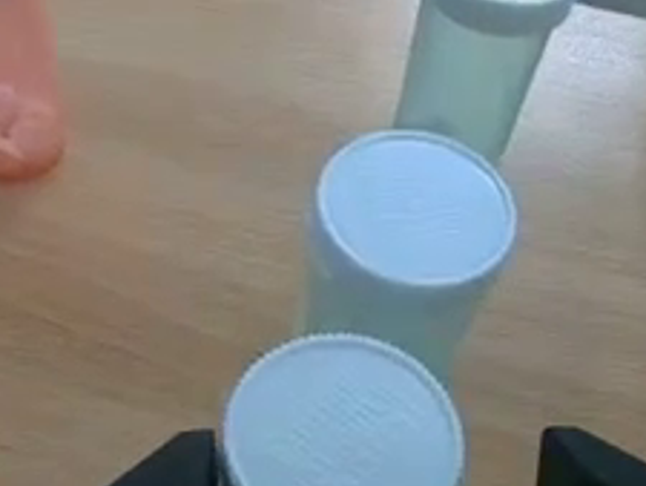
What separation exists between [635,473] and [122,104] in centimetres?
14.7

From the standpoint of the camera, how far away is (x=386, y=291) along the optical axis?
4.42 inches

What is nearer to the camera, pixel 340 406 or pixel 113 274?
pixel 340 406

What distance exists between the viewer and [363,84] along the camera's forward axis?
21.4cm

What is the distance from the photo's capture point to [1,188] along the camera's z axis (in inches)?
7.45

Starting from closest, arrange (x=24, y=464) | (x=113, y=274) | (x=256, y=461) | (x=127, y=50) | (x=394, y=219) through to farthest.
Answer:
(x=256, y=461) → (x=394, y=219) → (x=24, y=464) → (x=113, y=274) → (x=127, y=50)

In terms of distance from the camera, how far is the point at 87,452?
0.515 feet

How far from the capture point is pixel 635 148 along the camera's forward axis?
21.5cm

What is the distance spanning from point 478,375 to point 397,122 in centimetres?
5.3

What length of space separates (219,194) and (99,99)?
0.122ft

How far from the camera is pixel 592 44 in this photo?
233mm

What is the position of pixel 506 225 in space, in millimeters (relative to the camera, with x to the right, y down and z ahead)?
(23, -2, 118)

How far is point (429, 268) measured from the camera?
0.112 meters

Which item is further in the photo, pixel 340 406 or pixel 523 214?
pixel 523 214

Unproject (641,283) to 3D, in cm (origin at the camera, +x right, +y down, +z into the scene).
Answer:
(6.6, 0.9, 19.3)

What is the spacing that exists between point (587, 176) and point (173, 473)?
14.4cm

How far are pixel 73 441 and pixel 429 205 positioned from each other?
7.9 centimetres

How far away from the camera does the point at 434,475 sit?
9.4 cm

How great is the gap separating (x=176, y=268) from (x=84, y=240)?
0.019 meters

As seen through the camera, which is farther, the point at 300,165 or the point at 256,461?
the point at 300,165

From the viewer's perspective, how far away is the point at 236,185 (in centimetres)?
19.5

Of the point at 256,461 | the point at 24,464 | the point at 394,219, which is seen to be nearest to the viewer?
the point at 256,461

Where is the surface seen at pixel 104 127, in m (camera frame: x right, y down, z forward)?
(-0.047, -0.024, 0.201)
